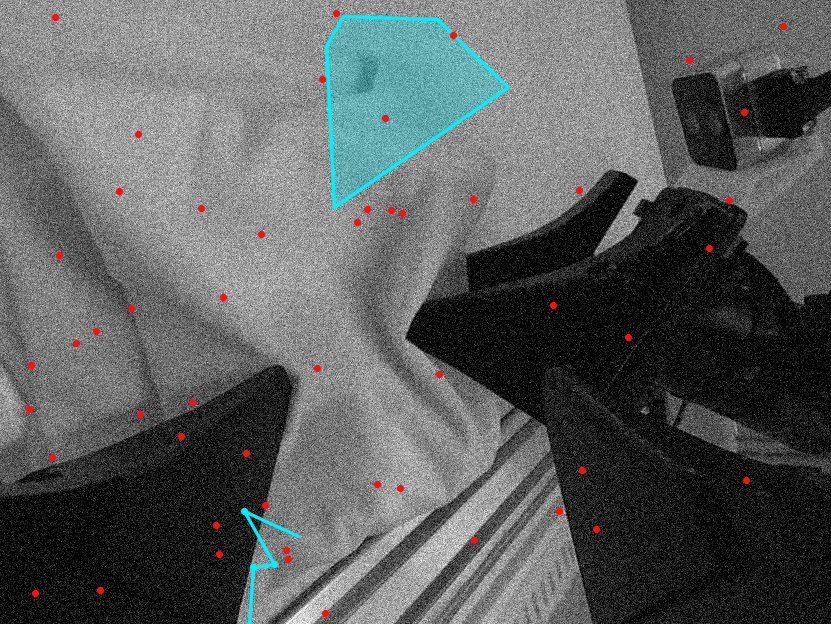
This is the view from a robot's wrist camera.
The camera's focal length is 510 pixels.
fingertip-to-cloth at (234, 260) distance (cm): 6
